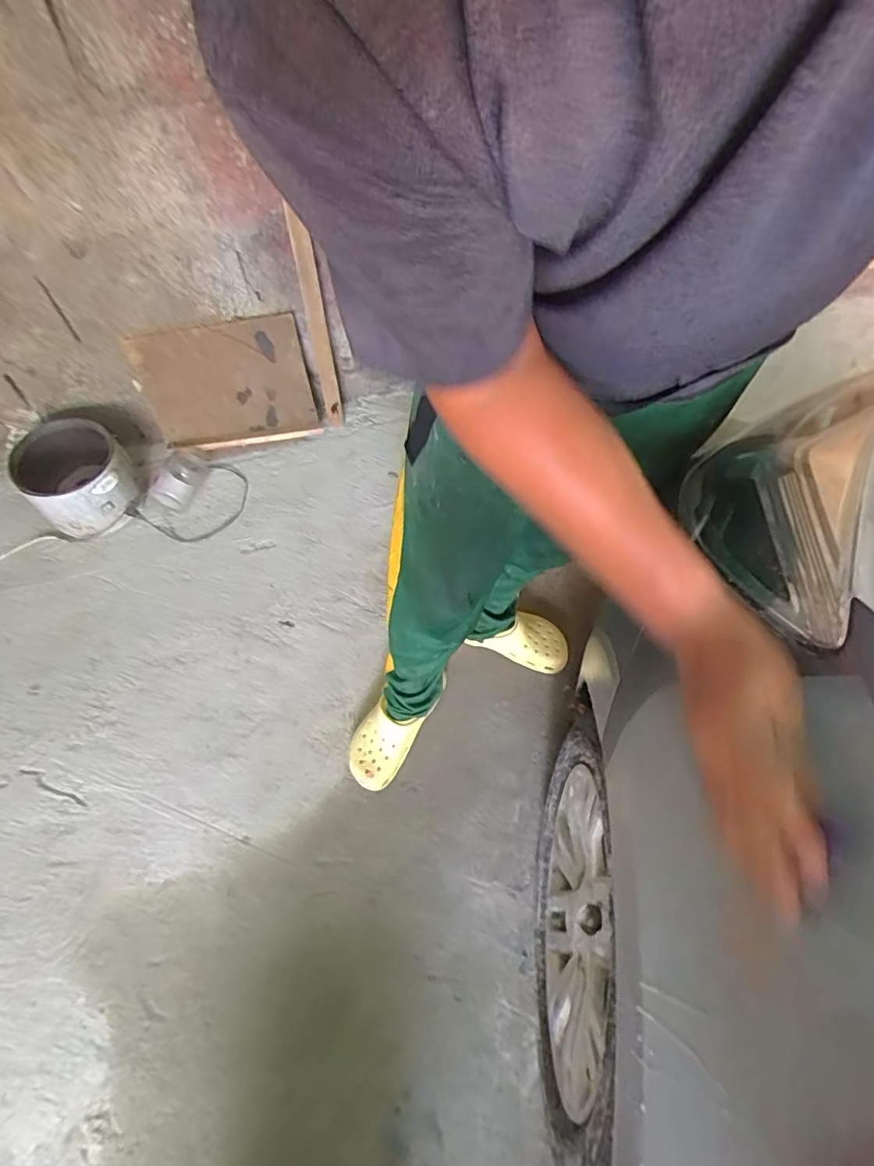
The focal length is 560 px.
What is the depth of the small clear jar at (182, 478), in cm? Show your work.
Opposite edges: (194, 454), (161, 506)
Real size ≈ 16.5 cm
Size in pixels = √((194 − 161)² + (506 − 454)²) = 62 px
Distance from the camera = focal length × real size ÷ size in pixels = 560 × 16.5 ÷ 62 = 149.0 cm
